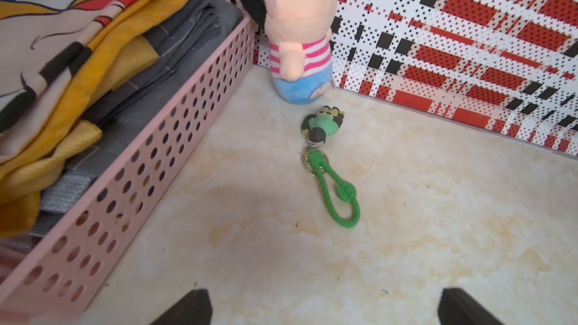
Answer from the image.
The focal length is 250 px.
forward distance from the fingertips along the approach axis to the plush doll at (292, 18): 21cm
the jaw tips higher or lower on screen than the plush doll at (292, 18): Lower
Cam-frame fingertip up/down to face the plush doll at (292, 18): Up
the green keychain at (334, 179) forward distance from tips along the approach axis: 18cm
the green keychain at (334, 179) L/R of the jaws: Right
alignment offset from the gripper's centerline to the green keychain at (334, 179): Right 1cm and down 6cm
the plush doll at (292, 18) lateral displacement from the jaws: Left 3cm
